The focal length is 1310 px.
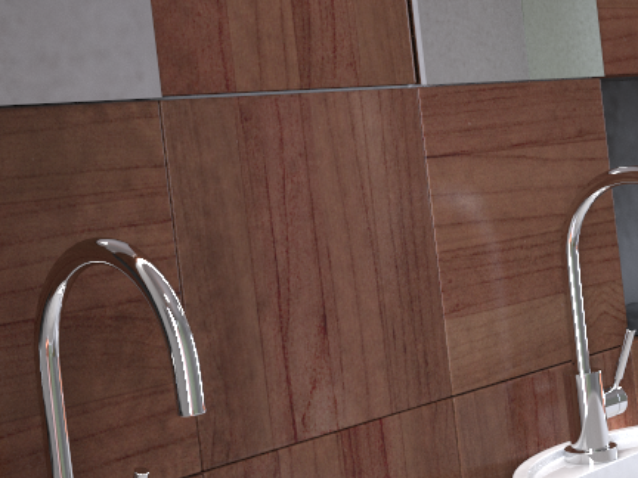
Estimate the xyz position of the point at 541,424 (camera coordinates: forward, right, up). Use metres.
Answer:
(1.42, 0.24, -0.20)

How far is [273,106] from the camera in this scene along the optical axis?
3.91 ft

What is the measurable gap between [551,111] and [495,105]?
10 centimetres

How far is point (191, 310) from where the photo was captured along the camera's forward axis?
1.12 m

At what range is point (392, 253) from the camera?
1.28 meters

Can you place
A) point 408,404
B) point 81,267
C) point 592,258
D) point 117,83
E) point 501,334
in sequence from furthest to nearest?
1. point 592,258
2. point 501,334
3. point 408,404
4. point 117,83
5. point 81,267

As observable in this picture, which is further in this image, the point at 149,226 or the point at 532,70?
the point at 532,70

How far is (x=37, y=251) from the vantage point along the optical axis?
103 centimetres

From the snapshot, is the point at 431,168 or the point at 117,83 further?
the point at 431,168

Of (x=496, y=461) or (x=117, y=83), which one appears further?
(x=496, y=461)

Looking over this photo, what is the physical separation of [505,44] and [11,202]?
615mm

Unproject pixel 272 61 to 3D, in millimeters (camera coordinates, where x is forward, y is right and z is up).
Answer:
(1190, -42, 162)

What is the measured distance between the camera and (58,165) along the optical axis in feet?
3.41

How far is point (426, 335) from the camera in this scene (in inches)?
51.5

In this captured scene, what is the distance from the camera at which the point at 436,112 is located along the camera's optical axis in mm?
1334

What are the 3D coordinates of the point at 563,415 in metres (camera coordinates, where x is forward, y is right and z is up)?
(1.45, 0.27, -0.20)

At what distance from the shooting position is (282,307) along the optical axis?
46.7 inches

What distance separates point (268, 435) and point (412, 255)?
248 millimetres

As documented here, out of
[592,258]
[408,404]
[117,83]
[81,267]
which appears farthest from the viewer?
[592,258]

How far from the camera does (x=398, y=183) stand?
1.29 metres

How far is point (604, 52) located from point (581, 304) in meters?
0.33

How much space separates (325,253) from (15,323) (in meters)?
0.32

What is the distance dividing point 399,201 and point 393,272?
2.8 inches
